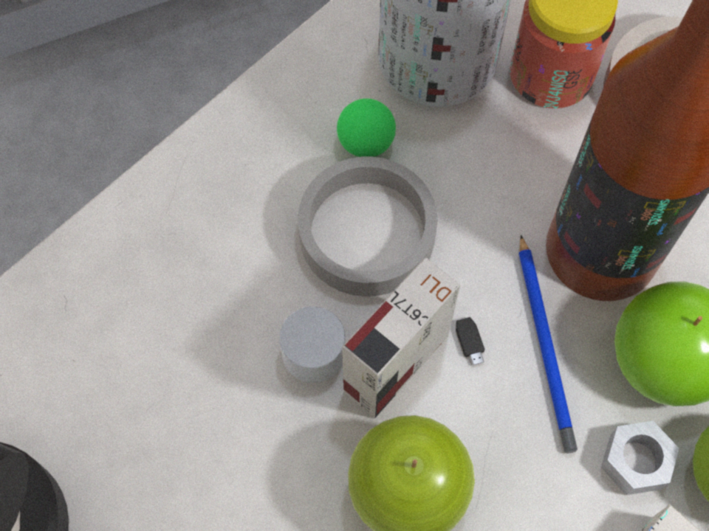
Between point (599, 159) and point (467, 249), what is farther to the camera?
point (467, 249)

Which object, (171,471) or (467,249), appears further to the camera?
(467,249)

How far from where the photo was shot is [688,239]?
746 millimetres

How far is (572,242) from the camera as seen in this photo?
0.68 metres

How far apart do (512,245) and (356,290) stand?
0.11 m

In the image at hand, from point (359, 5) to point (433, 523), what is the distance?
0.40 m

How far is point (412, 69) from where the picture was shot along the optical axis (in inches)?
29.37

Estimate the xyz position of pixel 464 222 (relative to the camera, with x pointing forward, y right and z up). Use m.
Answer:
(0.751, 0.075, 0.029)

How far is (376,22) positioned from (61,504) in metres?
0.41

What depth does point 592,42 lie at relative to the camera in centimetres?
71.6

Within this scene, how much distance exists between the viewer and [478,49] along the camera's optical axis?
72.5 cm

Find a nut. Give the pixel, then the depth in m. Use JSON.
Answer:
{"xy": [653, 443], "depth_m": 0.678}

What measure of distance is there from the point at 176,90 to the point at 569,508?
136.6cm

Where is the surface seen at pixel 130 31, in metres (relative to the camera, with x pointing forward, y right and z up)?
(1.938, -0.392, 0.410)

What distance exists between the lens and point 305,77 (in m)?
0.80

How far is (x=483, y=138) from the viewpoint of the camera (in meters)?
0.78

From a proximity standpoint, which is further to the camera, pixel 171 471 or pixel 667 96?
pixel 171 471

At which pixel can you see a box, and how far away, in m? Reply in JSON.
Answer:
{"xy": [399, 337], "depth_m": 0.622}

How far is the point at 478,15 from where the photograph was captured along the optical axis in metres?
0.69
